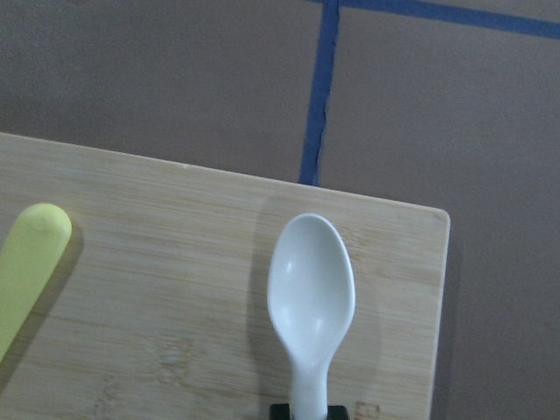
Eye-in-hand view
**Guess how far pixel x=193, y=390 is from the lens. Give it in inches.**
6.5 inches

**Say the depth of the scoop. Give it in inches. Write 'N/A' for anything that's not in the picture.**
6.4 inches

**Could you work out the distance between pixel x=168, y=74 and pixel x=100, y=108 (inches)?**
1.5 inches

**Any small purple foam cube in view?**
No

